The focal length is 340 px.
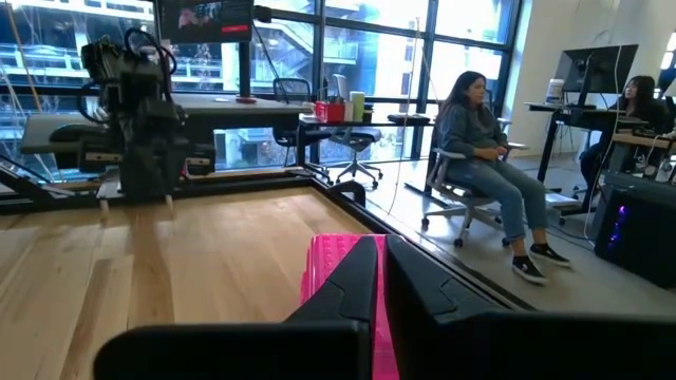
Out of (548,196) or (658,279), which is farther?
(548,196)

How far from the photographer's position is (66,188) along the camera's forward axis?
2.079 feet

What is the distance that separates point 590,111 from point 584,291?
1.476 meters

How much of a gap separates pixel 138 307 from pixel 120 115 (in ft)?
1.008

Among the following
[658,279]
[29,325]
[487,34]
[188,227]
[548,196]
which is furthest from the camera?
[487,34]

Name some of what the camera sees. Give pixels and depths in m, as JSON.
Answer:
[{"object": "table", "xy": [211, 243], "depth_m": 0.519}, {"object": "box", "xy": [323, 261], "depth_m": 0.358}]

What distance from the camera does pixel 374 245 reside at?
98 mm

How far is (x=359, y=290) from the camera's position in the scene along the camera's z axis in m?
0.068

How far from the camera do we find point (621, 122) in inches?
101.93

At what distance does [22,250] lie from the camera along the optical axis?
457 mm

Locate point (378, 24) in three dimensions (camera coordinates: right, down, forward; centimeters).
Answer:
(38.4, -185.8, 376.1)

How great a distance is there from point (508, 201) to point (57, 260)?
2296mm

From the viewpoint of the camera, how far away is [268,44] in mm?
3316

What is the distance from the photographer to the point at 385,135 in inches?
160.06

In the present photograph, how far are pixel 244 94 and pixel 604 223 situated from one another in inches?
102.94

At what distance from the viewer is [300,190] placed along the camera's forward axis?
79.6 cm

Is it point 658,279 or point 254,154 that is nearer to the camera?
point 658,279

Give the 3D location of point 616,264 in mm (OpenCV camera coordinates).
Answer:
(1936, 507, 2409)
